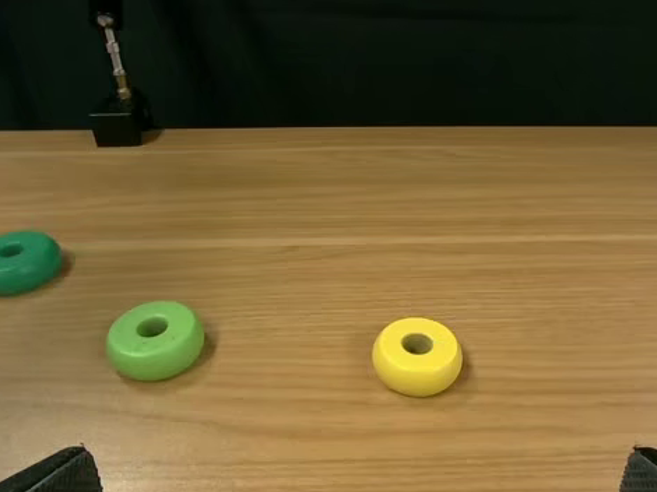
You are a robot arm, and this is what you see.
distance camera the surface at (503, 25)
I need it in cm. The z-distance from the camera to the surface at (503, 25) is 64.3 cm.
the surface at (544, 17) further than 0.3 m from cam yes
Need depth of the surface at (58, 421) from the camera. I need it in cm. The depth of the surface at (58, 421) is 28.3 cm.
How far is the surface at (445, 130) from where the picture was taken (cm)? The distance between the lens and the surface at (445, 130) is 60.0 cm.
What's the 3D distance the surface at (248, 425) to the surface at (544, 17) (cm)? The real-world distance between the surface at (248, 425) and the surface at (544, 17) is approximately 58.6 cm.
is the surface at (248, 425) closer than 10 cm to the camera no
